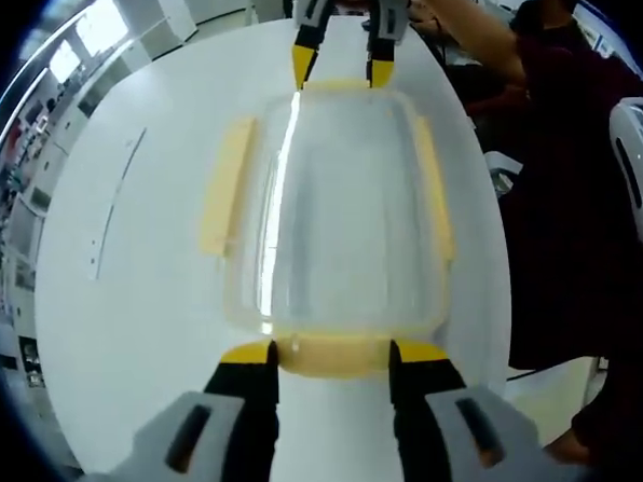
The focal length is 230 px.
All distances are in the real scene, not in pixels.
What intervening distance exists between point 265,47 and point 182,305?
0.499m

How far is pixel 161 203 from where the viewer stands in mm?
243

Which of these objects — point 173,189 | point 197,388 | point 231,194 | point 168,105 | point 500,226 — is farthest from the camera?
point 168,105

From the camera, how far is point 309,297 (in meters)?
0.181

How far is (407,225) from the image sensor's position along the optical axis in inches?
7.41

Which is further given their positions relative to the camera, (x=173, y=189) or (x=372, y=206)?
(x=173, y=189)

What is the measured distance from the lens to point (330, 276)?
7.33 inches

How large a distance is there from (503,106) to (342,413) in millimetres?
847

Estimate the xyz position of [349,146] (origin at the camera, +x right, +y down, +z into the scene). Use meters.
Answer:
(0.027, -0.093, 0.209)

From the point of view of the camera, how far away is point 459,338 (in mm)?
173

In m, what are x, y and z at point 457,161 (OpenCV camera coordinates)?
(0.164, -0.096, 0.227)

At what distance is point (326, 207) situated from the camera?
0.197m

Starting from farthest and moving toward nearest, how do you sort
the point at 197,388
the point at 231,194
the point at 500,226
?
the point at 500,226 > the point at 197,388 > the point at 231,194

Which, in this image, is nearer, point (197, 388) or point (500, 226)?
point (197, 388)

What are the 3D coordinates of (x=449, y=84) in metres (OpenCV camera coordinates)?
(0.216, -0.267, 0.274)

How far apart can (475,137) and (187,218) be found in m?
0.387

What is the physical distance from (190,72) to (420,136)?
53.2 cm

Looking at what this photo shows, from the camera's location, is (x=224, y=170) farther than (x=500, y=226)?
No

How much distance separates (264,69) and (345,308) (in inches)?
15.76

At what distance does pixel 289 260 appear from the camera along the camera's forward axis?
7.40 inches

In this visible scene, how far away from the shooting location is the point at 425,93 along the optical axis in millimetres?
266

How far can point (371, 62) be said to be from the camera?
5.96 inches

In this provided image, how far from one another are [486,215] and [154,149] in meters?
0.482
